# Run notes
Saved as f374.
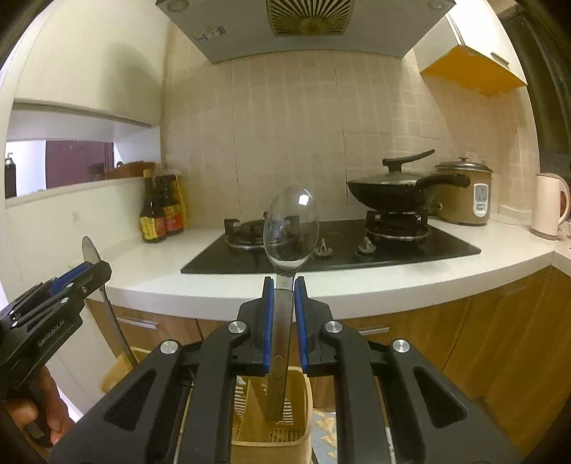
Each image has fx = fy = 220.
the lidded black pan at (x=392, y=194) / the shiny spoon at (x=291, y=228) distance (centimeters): 48.4
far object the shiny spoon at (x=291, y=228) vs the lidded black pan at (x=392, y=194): lidded black pan
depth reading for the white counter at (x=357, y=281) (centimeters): 36.5
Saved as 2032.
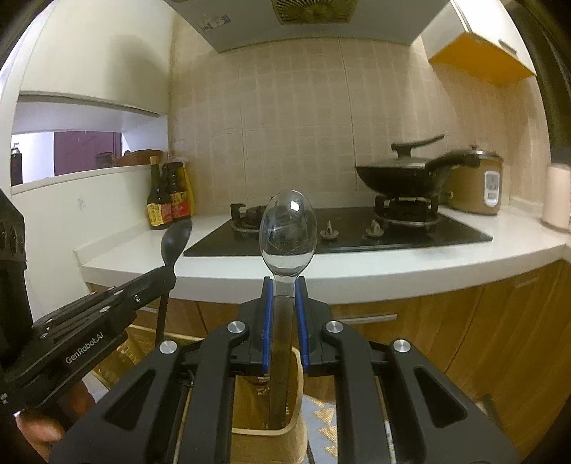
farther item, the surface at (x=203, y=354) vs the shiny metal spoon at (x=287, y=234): shiny metal spoon at (x=287, y=234)
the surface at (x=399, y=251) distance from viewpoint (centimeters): 37.6
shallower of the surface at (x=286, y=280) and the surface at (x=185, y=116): surface at (x=286, y=280)
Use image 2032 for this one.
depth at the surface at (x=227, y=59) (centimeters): 73.7
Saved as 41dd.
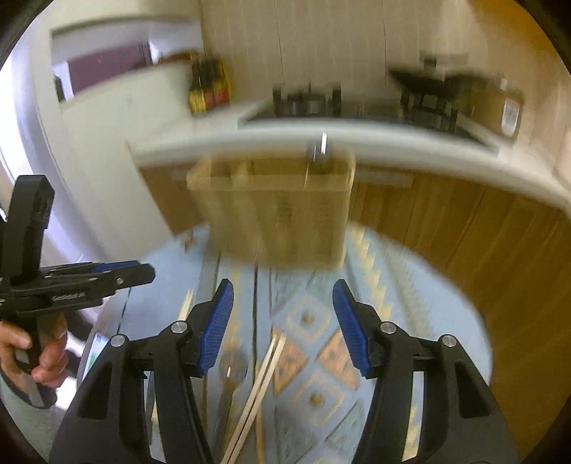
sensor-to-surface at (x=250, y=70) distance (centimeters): 80.0
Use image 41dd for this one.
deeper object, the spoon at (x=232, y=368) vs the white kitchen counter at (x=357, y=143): white kitchen counter
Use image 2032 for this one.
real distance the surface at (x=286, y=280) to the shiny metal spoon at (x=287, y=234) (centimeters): 2.6
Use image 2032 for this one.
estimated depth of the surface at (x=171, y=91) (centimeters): 80.2
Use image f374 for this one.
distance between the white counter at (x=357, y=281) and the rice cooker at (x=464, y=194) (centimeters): 64.5
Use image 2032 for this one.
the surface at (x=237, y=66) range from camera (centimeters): 74.7
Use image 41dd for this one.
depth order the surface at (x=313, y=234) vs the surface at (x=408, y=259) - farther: surface at (x=408, y=259)
